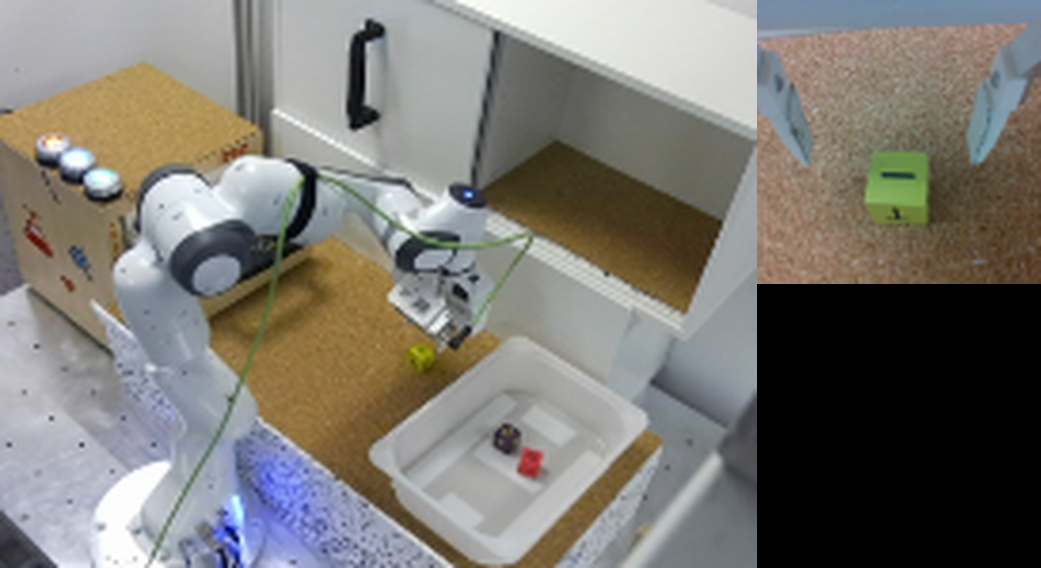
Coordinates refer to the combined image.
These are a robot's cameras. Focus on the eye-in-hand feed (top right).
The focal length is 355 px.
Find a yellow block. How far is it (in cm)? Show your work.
Pixel: (897, 190)
Edge pixels: (866, 187), (927, 187)
Span in the image = 927 - 866 = 61 px
Actual span ≈ 3.5 cm
Distance = focal length * actual span / span in the image = 355 * 3.5 / 61 = 20.4 cm
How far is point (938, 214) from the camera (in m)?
0.226
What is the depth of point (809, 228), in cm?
23.0
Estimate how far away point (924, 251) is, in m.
0.215
